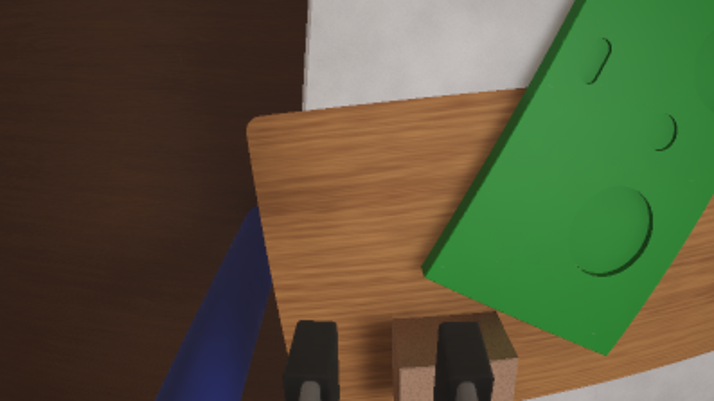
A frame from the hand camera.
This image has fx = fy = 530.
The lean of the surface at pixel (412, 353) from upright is 0°.
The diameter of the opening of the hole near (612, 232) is 54 mm.
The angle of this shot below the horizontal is 71°.
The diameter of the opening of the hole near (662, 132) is 21 mm.
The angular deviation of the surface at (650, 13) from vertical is 90°.
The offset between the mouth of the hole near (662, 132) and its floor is 3 mm.
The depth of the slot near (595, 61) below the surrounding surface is 3 mm.
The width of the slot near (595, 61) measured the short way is 11 mm.
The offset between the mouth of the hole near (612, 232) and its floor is 5 mm.
